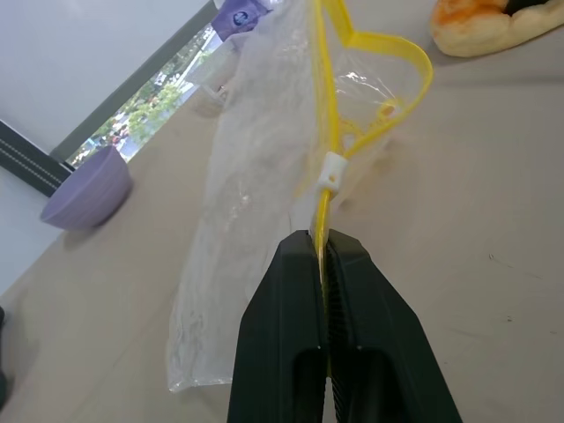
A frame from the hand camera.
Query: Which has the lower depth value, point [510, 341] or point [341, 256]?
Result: Point [341, 256].
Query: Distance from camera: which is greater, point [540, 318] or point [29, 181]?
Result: Point [29, 181].
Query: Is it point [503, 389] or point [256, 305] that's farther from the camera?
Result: Point [503, 389].
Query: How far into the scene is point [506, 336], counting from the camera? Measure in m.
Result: 0.114 m.
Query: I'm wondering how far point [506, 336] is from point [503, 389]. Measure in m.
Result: 0.017 m.
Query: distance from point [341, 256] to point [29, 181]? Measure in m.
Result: 0.753 m.
